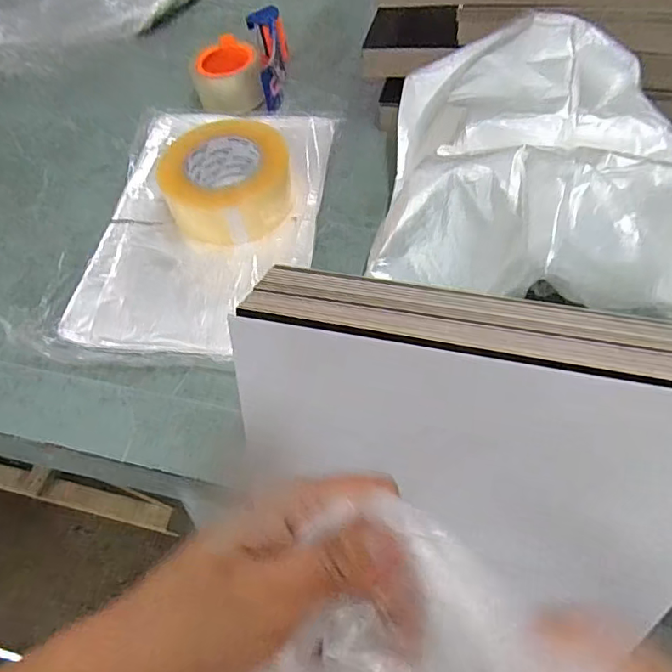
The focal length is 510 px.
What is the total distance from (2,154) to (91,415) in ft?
1.47

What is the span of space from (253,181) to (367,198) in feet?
0.46

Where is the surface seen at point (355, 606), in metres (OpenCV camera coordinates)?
(0.006, 0.087, 0.162)

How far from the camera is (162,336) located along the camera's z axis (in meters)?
0.48

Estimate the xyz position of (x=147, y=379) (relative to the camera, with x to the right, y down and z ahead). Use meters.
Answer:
(-0.170, 0.039, 0.460)

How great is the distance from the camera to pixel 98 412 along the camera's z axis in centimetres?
44.8

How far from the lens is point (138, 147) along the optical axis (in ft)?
1.99

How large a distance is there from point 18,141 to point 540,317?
0.72 meters

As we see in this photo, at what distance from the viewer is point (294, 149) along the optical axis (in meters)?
0.59

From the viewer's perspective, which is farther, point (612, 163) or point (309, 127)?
point (309, 127)

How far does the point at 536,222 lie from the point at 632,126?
13.3 cm

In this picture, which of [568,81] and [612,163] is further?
[568,81]

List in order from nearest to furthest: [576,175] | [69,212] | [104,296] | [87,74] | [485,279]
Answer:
[576,175] < [485,279] < [104,296] < [69,212] < [87,74]

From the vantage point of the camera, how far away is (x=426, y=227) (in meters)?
0.44

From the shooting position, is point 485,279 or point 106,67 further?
point 106,67

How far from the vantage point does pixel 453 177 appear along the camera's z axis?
412mm

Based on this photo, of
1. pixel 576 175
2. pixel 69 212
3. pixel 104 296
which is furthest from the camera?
pixel 69 212

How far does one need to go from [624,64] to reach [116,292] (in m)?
0.50

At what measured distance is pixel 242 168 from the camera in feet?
1.88

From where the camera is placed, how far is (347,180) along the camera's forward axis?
0.60m

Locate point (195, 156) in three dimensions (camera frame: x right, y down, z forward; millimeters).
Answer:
(-148, -189, 541)

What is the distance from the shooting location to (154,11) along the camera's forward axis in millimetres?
791

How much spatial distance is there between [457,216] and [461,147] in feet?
0.22
